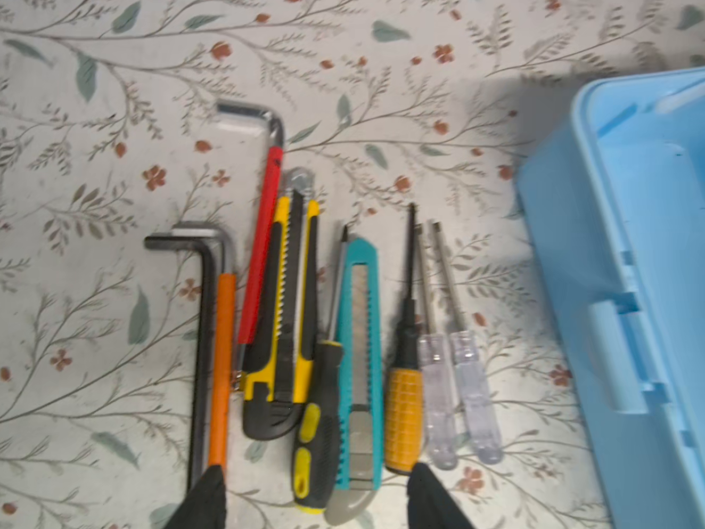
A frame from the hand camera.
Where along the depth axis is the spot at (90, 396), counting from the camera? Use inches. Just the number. 7.9
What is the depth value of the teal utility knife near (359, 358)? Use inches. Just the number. 9.0
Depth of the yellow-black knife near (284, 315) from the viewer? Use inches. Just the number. 8.6
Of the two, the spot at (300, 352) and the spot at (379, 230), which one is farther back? spot at (379, 230)
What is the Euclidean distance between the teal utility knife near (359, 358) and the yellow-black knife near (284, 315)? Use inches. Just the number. 2.1
